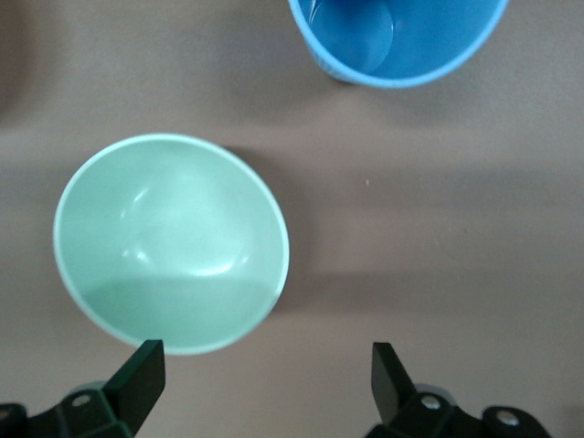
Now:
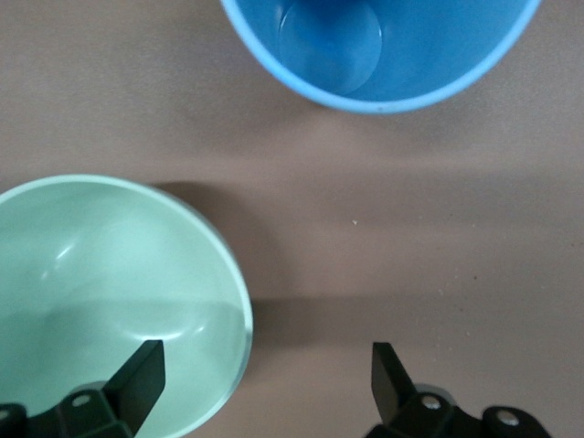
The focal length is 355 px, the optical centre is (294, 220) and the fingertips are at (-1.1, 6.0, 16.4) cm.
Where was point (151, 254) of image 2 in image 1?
[209, 204]
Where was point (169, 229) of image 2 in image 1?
[226, 183]
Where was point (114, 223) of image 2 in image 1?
[179, 176]
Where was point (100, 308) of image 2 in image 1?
[161, 245]
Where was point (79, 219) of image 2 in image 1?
[154, 170]
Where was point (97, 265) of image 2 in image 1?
[163, 209]
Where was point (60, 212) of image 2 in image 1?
[141, 164]
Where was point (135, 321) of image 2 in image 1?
[188, 258]
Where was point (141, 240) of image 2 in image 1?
[199, 191]
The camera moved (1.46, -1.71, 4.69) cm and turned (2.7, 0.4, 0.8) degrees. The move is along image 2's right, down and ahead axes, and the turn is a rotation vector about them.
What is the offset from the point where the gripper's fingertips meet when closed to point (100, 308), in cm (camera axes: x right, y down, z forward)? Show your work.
In image 1: (161, 245)
Lens distortion: small
With the camera's turn undone = (161, 245) rotated by (-2.7, -0.4, -0.8) degrees = (158, 264)
Parallax in x = 158 - 100 = 58 px
Pixels from centre = 158 - 294 = -136 px
Depth = (focal length * move right - pixels from centre * move ahead) / parallax = (355 * 1.46 - (-136) * 4.69) / 58 = (518.3 - (-637.84)) / 58 = 1156.14 / 58 = 19.9 cm
Right of the camera: about -11.0 cm
Down from the camera: about 5.0 cm
From the fingertips = (right, down, depth) - fingertips = (-11.0, 5.0, 19.9) - (-1.1, 6.0, 16.4) = (-9.9, -1.0, 3.5) cm
Between the fingers? no
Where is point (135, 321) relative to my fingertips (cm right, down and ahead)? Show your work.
In image 1: (188, 258)
Lens distortion: small
With the camera's turn undone = (188, 258) rotated by (-2.7, -0.4, -0.8) degrees = (185, 277)
Parallax in x = 185 - 135 = 50 px
Pixels from centre = 185 - 294 = -109 px
Depth = (focal length * move right - pixels from centre * move ahead) / parallax = (355 * 1.46 - (-109) * 4.69) / 50 = (518.3 - (-511.21)) / 50 = 1029.51 / 50 = 20.6 cm
Right of the camera = (x - centre x) * depth / focal length = (135 - 294) * 20.6 / 355 = -9.2 cm
Down from the camera = (y - centre y) * depth / focal length = (321 - 220) * 20.6 / 355 = 5.9 cm
From the fingertips = (right, down, depth) - fingertips = (-9.2, 5.9, 20.6) - (-1.1, 6.0, 16.4) = (-8.1, -0.1, 4.2) cm
Between the fingers? no
